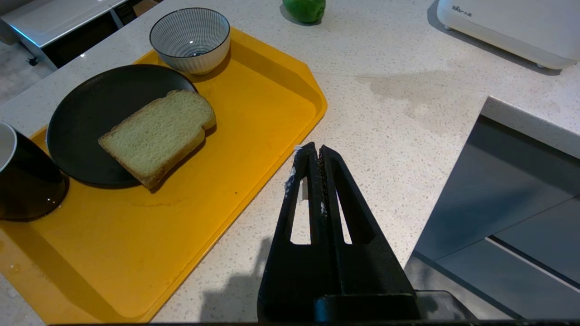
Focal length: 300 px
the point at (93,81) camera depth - 43.2 centimeters
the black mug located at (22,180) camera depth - 30.6 centimeters
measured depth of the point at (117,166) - 38.1 centimeters
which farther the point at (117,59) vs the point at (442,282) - the point at (442,282)
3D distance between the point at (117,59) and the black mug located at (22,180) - 26.6 centimeters
